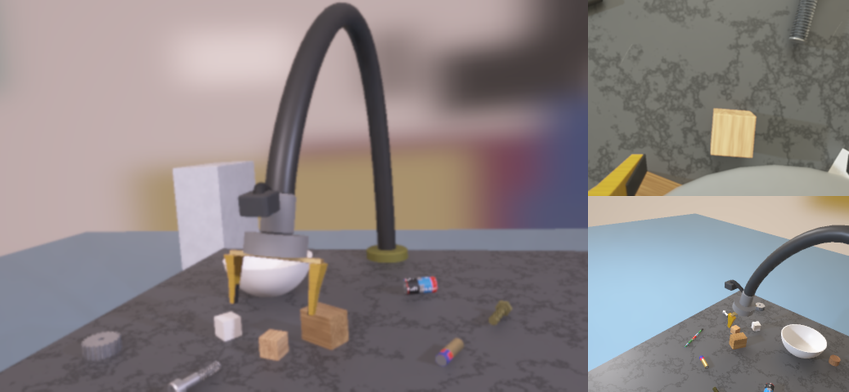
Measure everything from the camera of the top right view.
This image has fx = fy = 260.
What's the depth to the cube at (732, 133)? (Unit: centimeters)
16.1 cm

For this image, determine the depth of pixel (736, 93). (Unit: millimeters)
185 mm

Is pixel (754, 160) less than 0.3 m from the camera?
Yes

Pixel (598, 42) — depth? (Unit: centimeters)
17.9 cm

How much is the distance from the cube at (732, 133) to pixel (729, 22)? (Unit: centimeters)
7.8 cm

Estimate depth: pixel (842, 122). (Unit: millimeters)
190 mm

